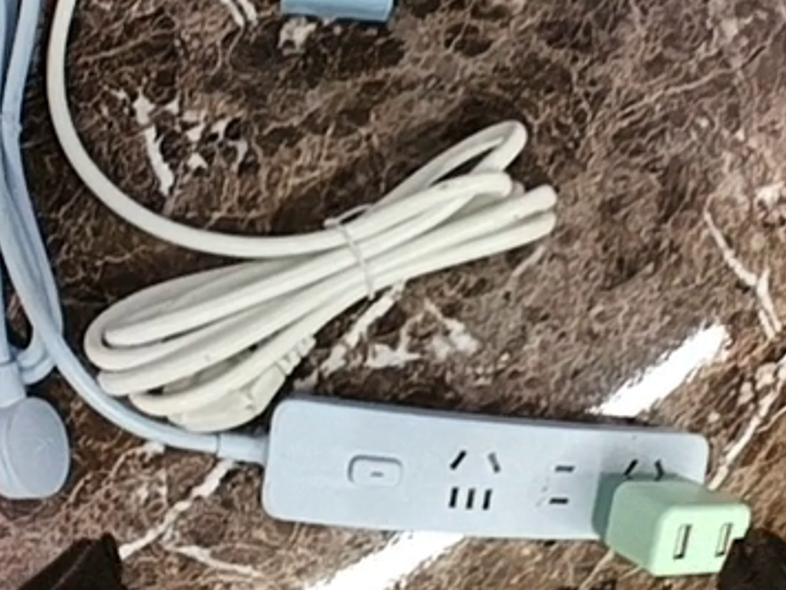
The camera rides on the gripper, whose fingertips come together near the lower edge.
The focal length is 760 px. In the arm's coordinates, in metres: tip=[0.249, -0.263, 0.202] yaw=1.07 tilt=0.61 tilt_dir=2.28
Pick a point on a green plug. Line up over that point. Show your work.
Green plug: at (678, 527)
Spot straight below the gripper: (317, 414)
Gap right in the image ≈ 0.113 m
Gap up in the image ≈ -0.041 m
Image right, in the arm's axes = (cos(yaw), sin(yaw)) = (cos(1.07), sin(1.07)) = (0.480, 0.877)
Image up, in the arm's axes = (-sin(yaw), cos(yaw)) = (-0.877, 0.480)
Move = gap right * image right + gap up * image up = 0.113 * (0.480, 0.877) + (-0.041) * (-0.877, 0.480) = (0.090, 0.079) m
New position = tip + move = (0.249, -0.263) + (0.090, 0.079) = (0.339, -0.184) m
Distance to move = sqrt(0.090^2 + 0.079^2) = 0.120 m
Lined up before the move (within 0.02 m)? 0.120 >= 0.02, so no
